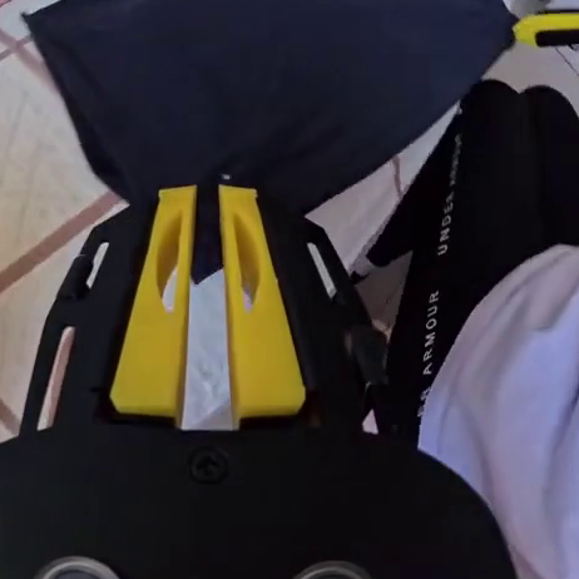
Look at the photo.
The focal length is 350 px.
- straight-line distance point (163, 372) to point (234, 69) (cm): 24.0
- closest between point (147, 93) and point (422, 421): point (147, 93)
- Euclidean point (422, 421)–point (147, 93) (cm): 36.1
- point (163, 372) depth (cm): 6.9
- point (476, 109) camera distance (cm): 42.9
- depth offset point (438, 283) relative to point (287, 114) (cm): 14.5
- distance from camera to point (234, 69) (cm): 22.7
- real distance point (476, 109) to point (438, 283) (cm): 26.0
